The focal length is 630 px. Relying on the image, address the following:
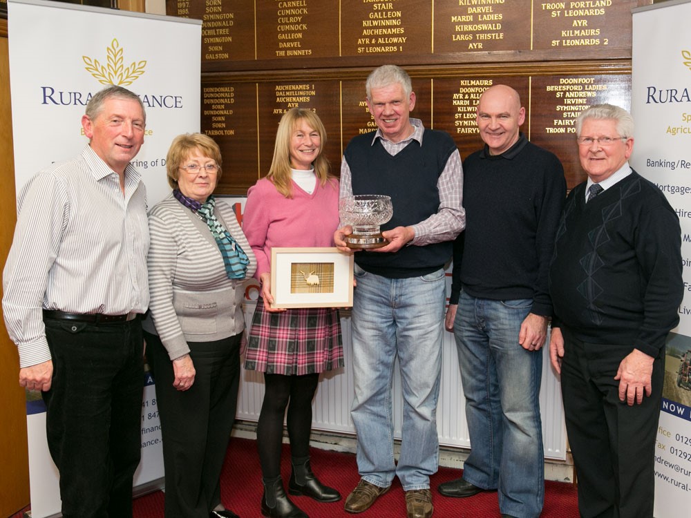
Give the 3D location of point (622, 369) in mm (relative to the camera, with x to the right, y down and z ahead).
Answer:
(983, 393, 2238)

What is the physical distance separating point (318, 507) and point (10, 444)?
147cm

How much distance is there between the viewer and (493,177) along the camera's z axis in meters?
2.71

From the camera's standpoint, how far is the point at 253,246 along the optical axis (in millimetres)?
2805

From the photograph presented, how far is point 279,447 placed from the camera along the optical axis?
2.87 metres

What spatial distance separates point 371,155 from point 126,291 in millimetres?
1223

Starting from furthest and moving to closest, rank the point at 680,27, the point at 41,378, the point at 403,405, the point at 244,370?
the point at 244,370, the point at 403,405, the point at 680,27, the point at 41,378

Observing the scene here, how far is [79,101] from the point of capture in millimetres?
2771

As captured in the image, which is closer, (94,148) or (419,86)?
(94,148)

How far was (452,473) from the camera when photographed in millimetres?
3371

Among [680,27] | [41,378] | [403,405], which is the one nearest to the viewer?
[41,378]

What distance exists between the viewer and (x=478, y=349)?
9.43 feet

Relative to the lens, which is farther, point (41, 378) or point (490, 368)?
point (490, 368)

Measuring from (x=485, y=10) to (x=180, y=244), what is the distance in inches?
74.5

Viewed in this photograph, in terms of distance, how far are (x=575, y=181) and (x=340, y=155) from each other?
3.98ft

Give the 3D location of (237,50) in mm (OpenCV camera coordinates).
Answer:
(-601, -1162, 3512)

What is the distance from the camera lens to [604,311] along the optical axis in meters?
2.28

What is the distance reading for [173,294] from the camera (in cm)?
245

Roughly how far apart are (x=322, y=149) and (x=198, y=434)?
1.32m

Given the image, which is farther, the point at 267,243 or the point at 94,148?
the point at 267,243

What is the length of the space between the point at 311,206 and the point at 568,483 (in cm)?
197

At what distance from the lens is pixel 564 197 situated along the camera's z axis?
103 inches

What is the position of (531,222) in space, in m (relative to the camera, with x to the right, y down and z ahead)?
(0.78, -0.15, 2.63)
